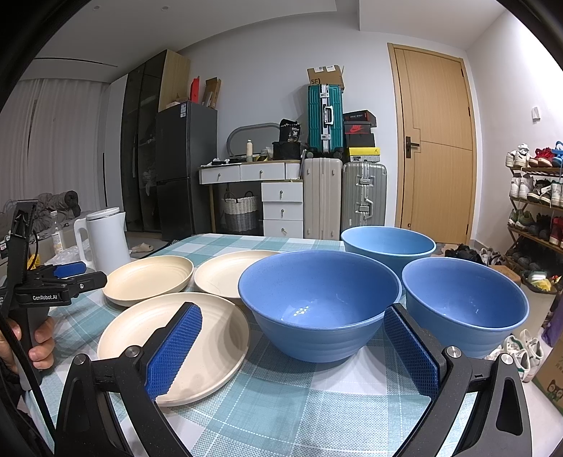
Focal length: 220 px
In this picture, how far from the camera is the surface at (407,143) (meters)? 2.078 meters
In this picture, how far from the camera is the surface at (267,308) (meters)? 0.271 meters
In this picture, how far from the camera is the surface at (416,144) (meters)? 2.053 meters
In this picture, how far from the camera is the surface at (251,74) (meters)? 2.256 meters
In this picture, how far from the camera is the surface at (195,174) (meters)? 2.277 meters
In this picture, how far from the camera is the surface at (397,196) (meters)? 2.221 meters
